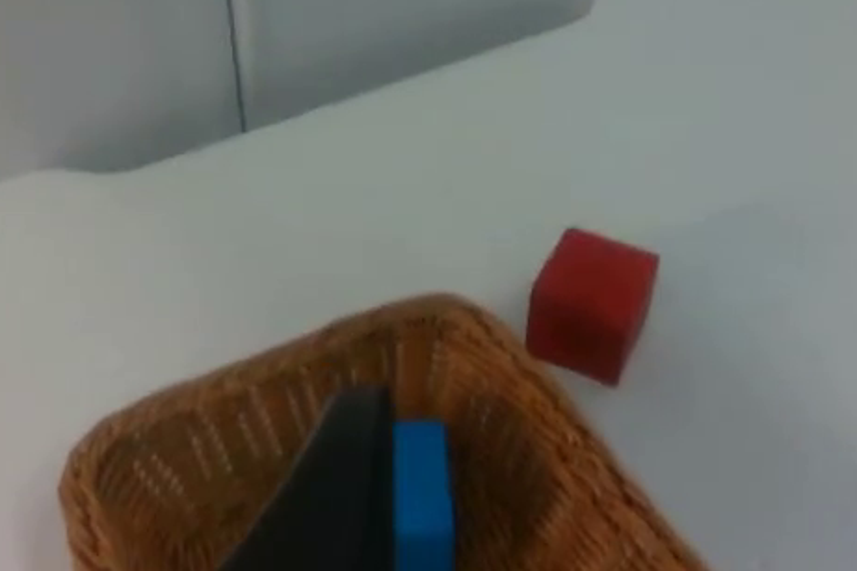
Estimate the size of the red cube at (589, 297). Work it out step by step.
Actual size ≈ 6.5 cm
Opposite edges: (565, 366), (611, 240)
Size in pixels = √((611 - 565)² + (366 - 240)²) = 134 px
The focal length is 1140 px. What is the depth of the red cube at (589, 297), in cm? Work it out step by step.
Depth = focal length × actual size / size in pixels = 1140 × 6.5 / 134 = 55.3 cm
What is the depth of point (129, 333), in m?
0.58
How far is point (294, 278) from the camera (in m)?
0.61
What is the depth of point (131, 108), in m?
0.69
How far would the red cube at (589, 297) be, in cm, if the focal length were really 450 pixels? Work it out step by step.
Depth = focal length × actual size / size in pixels = 450 × 6.5 / 134 = 21.8 cm
